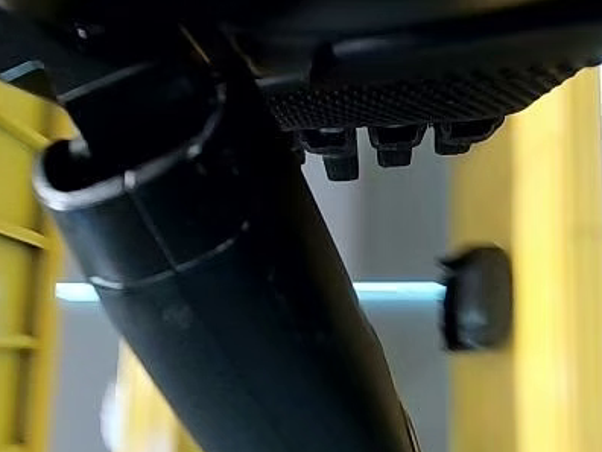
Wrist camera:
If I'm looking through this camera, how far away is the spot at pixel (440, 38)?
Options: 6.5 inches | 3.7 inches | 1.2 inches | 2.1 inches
2.1 inches
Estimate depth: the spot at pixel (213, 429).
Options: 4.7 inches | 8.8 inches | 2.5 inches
2.5 inches
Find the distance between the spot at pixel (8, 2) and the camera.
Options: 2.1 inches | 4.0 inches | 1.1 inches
2.1 inches
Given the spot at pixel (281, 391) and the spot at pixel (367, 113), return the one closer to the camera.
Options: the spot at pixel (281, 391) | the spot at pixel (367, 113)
the spot at pixel (281, 391)
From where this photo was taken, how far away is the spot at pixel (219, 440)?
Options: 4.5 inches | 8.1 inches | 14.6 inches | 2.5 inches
2.5 inches
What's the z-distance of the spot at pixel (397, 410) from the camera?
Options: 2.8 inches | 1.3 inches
2.8 inches
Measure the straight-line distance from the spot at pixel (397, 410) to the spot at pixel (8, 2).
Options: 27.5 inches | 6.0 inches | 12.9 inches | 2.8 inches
2.8 inches
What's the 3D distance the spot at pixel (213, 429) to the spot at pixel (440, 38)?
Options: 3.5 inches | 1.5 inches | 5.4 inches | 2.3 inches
2.3 inches
